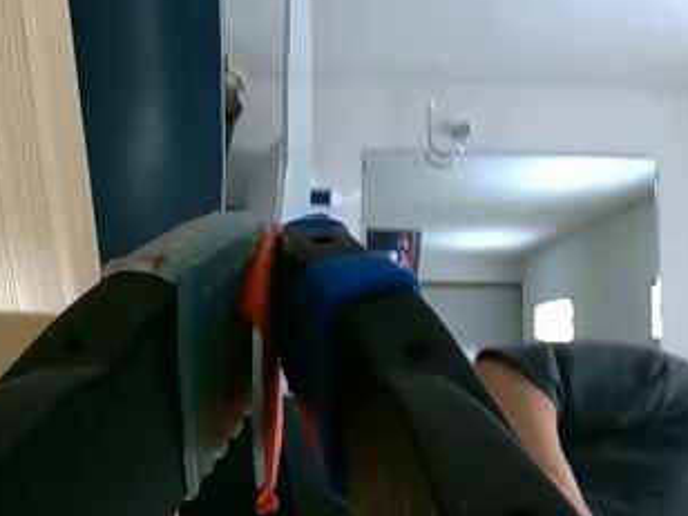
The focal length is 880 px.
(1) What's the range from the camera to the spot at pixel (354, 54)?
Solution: 244.4 cm
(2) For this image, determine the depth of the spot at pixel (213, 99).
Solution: 63.4 cm
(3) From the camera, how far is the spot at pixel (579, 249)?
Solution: 305.1 cm
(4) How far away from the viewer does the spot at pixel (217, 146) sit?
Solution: 65.0 cm
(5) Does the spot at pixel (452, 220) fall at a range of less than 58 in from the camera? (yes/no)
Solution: no
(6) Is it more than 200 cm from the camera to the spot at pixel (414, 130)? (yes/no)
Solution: yes
